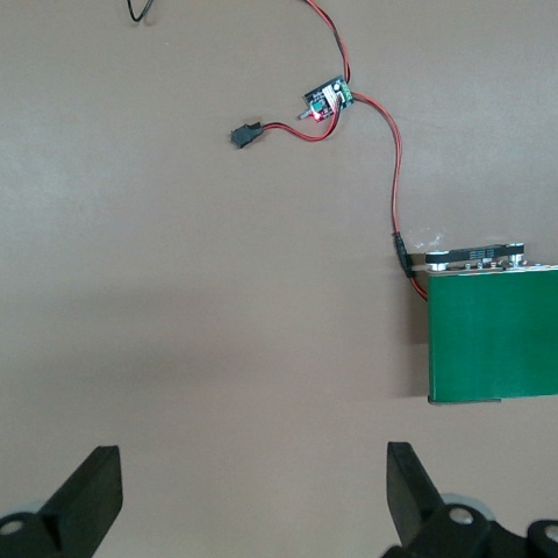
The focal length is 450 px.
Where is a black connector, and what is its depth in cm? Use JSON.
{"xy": [241, 136], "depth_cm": 52.9}
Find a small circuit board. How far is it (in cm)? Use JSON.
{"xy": [334, 93], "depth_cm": 52.2}
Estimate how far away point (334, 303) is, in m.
0.57
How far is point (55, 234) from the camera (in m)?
0.56
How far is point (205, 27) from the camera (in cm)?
52.0
